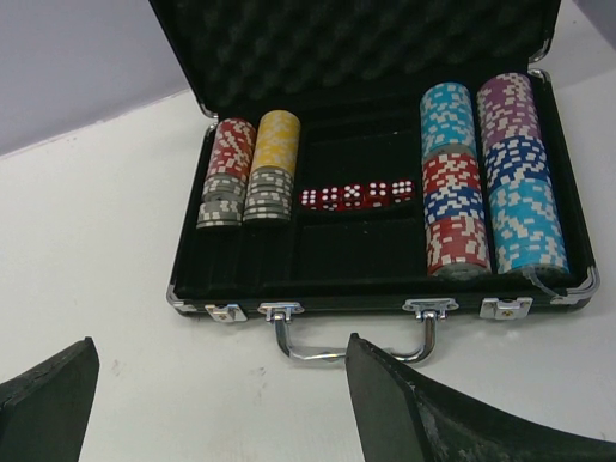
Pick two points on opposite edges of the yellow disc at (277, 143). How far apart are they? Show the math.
Real span ≈ 3.8 cm
Endpoints: (256, 140), (298, 146)
Span in pixels = √((298 - 256)² + (146 - 140)²) = 42 px
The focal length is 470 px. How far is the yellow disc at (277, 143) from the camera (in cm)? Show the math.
Depth = focal length × real span / span in pixels = 470 × 3.8 / 42 = 42.5 cm
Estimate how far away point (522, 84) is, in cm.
35.8
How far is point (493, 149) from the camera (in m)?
0.34
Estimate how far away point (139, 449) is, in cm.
36.5
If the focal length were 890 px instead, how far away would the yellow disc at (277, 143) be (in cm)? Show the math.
Depth = focal length × real span / span in pixels = 890 × 3.8 / 42 = 80.5 cm
